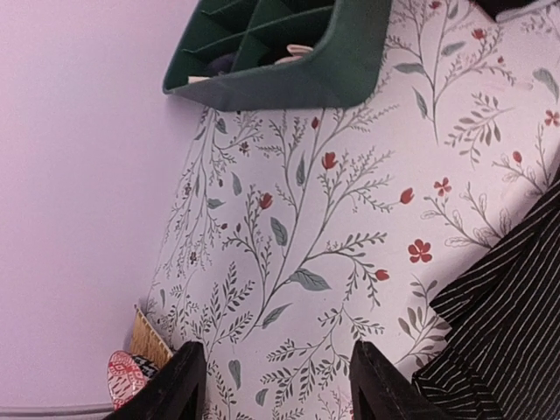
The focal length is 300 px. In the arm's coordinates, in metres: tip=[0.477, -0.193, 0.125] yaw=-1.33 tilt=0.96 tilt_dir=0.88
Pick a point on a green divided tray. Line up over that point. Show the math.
Green divided tray: at (335, 76)
Spot straight below the gripper: (394, 319)
Error right in the picture ≈ -0.004 m
Error up in the picture ≈ 0.160 m
Picture right, in the arm's axes = (cos(yaw), sin(yaw)) = (cos(-1.33), sin(-1.33)) = (0.238, -0.971)
Picture up, in the arm's axes = (-sin(yaw), cos(yaw)) = (0.971, 0.238)
Move = error right × picture right + error up × picture up = -0.004 × (0.238, -0.971) + 0.160 × (0.971, 0.238) = (0.154, 0.042) m
Goal = tip + move = (0.477, -0.193) + (0.154, 0.042) = (0.631, -0.151) m
Length of the move = √(0.154² + 0.042²) = 0.160 m
Lined up to begin with (within 0.02 m)? 0.160 ≥ 0.02, so no
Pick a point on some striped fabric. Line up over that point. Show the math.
Striped fabric: at (496, 371)
Spot straight below the gripper: (394, 319)
Error right in the picture ≈ 0.070 m
Error up in the picture ≈ -0.031 m
Picture right, in the arm's axes = (cos(yaw), sin(yaw)) = (cos(-1.33), sin(-1.33)) = (0.238, -0.971)
Picture up, in the arm's axes = (-sin(yaw), cos(yaw)) = (0.971, 0.238)
Move = error right × picture right + error up × picture up = 0.070 × (0.238, -0.971) + (-0.031) × (0.971, 0.238) = (-0.013, -0.075) m
Goal = tip + move = (0.477, -0.193) + (-0.013, -0.075) = (0.464, -0.268) m
Length of the move = √((-0.013)² + (-0.075)²) = 0.076 m
Lined up to begin with (within 0.02 m)? 0.076 ≥ 0.02, so no
